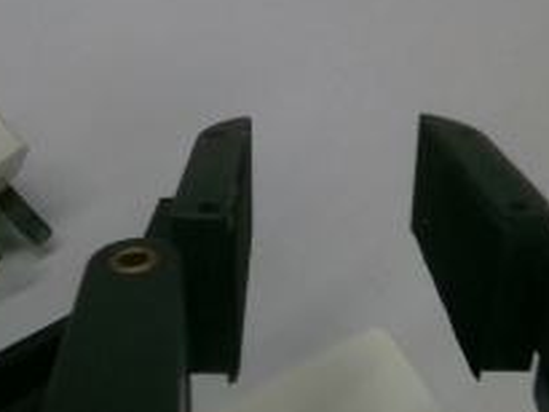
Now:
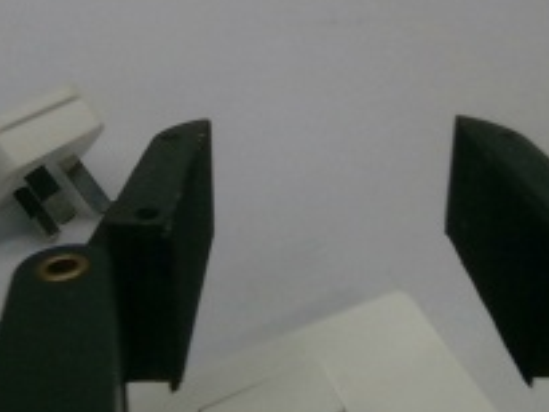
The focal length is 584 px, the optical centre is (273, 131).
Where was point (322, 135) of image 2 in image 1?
[296, 113]
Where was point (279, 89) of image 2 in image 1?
[247, 60]
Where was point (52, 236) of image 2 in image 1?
out of view
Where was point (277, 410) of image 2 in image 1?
out of view
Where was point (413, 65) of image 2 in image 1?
[402, 14]
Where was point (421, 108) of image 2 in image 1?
[410, 68]
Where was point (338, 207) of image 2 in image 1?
[313, 204]
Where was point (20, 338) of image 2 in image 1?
on the gripper
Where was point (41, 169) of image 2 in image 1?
out of view
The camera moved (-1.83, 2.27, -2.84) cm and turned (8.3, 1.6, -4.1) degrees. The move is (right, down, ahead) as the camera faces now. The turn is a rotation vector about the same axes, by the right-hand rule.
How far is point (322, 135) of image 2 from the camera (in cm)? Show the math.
Match in image 1: (296, 113)
Lens distortion: small
Without the rotation = (296, 113) rotated by (-8.3, -1.6, 4.1) degrees = (278, 199)
Shift in y = 199 − 135 = 64 px
Pixels from centre = 199 − 131 = 68 px
Depth = (focal length × move down − pixels from centre × move ahead) ÷ shift = (584 × 2.27 − 68 × (-2.84)) ÷ 64 = (1325.68 − (-193.12)) ÷ 64 = 1518.8 ÷ 64 = 23.7 cm
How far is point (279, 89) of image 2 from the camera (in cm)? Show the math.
Match in image 1: (247, 60)
Lens distortion: small
Without the rotation = (247, 60) rotated by (-8.3, -1.6, 4.1) degrees = (233, 143)
Shift in y = 143 − 89 = 54 px
Pixels from centre = 143 − 131 = 12 px
Depth = (focal length × move down − pixels from centre × move ahead) ÷ shift = (584 × 2.27 − 12 × (-2.84)) ÷ 54 = (1325.68 − (-34.08)) ÷ 54 = 1359.76 ÷ 54 = 25.2 cm
